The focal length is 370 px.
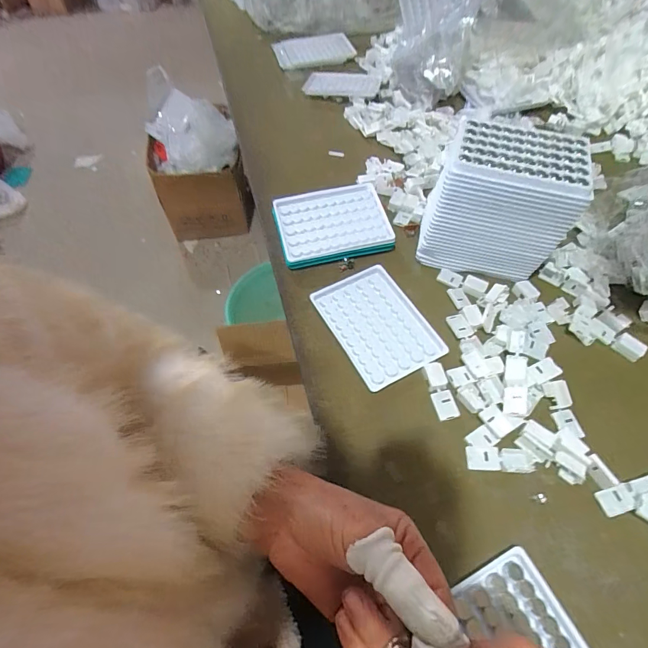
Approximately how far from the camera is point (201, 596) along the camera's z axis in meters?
0.22

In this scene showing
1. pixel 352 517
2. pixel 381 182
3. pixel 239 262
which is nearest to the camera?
pixel 352 517

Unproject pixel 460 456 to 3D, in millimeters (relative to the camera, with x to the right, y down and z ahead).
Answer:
(120, 116, 327)

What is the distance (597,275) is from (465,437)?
0.819 ft

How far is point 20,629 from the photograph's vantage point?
5.20 inches

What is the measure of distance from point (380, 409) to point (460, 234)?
21.1 centimetres

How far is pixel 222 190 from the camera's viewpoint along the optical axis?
1.21 m

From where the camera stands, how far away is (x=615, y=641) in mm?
265

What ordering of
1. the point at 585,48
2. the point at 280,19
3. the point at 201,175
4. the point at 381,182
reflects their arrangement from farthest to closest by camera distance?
1. the point at 201,175
2. the point at 280,19
3. the point at 585,48
4. the point at 381,182

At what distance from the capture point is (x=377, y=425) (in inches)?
13.49

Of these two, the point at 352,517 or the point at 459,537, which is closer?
the point at 352,517

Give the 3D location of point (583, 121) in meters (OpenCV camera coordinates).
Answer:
(0.418, -0.326, 0.600)

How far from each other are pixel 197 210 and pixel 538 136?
3.760 ft

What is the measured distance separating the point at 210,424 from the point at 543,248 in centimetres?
36.9

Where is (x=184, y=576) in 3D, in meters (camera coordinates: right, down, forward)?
(-0.078, 0.141, 0.208)

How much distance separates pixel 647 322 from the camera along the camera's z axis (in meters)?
0.41

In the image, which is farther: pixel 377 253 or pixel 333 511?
pixel 377 253

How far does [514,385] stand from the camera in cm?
34.5

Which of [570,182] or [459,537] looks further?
[570,182]

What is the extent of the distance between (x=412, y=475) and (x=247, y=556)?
14.6 cm

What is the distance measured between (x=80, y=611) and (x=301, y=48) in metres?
0.84

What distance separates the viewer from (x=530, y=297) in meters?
0.41

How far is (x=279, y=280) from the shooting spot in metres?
0.43
